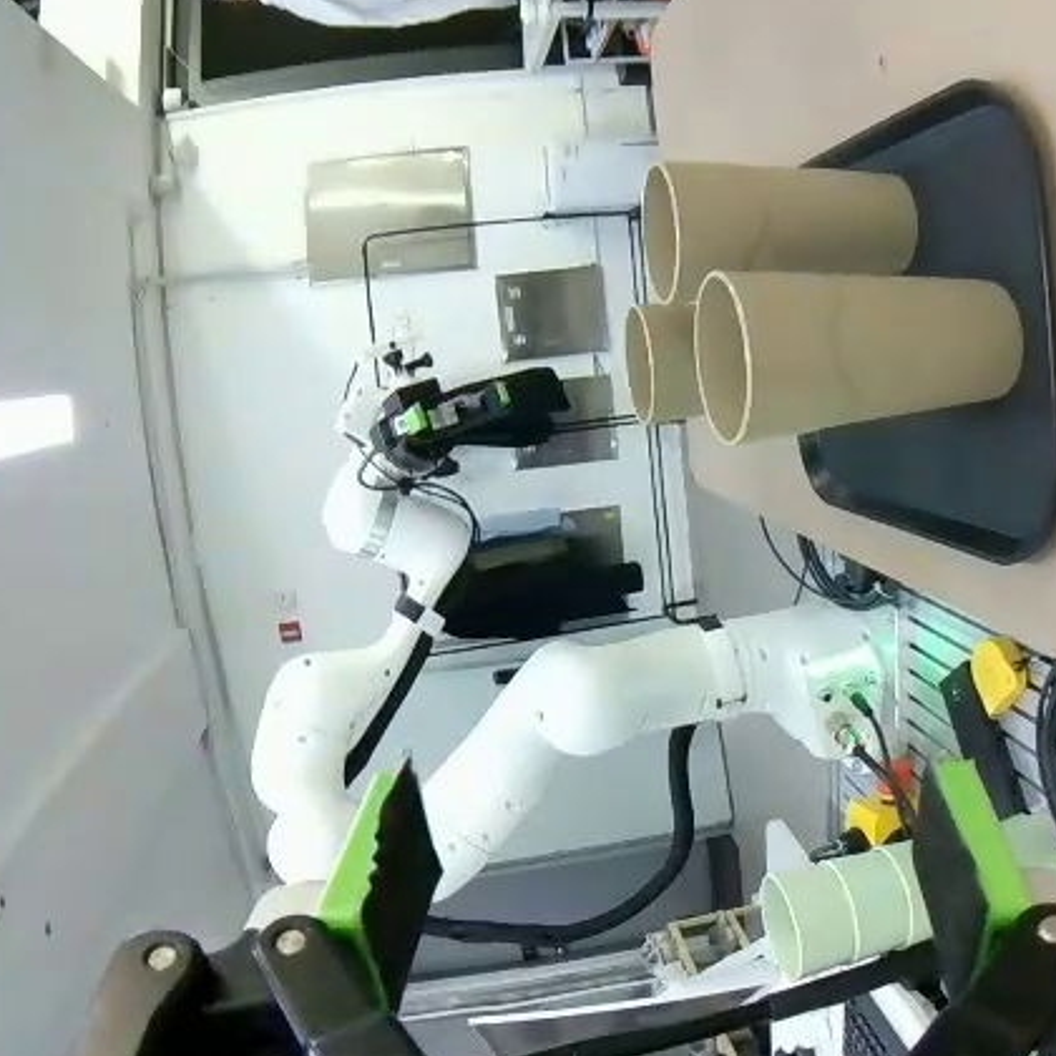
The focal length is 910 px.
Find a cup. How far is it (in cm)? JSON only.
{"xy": [712, 217], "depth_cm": 48.2}
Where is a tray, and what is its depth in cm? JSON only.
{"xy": [959, 476], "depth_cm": 53.2}
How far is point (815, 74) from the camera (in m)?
0.62
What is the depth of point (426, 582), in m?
1.06
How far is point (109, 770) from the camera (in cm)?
280.5
